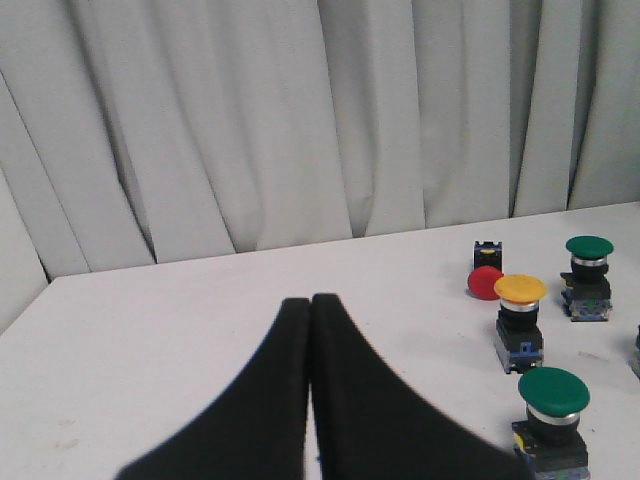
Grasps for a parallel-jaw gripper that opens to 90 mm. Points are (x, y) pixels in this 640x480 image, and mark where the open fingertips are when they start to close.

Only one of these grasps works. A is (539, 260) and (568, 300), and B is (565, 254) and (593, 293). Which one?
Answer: B

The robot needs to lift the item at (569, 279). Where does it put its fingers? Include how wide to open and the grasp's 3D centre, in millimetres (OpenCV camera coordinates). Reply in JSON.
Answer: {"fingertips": [[550, 269], [623, 278]], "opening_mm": 59, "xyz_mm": [246, 51, 457]}

